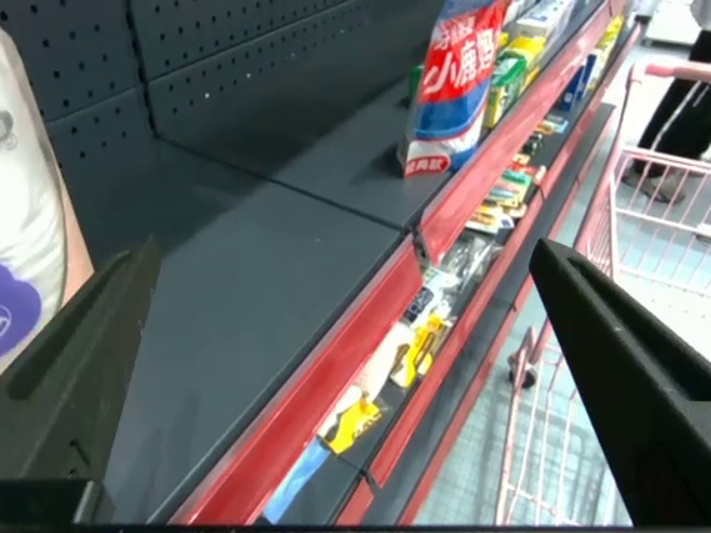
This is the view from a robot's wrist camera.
Input: Between point (237, 28) and point (480, 385), which is nearer the lens?
Output: point (237, 28)
Input: Give an estimate of the distance between point (196, 505) and point (431, 444).
Output: 0.917 meters
Input: From point (0, 219), how far is point (480, 385)?
Output: 1.202 meters
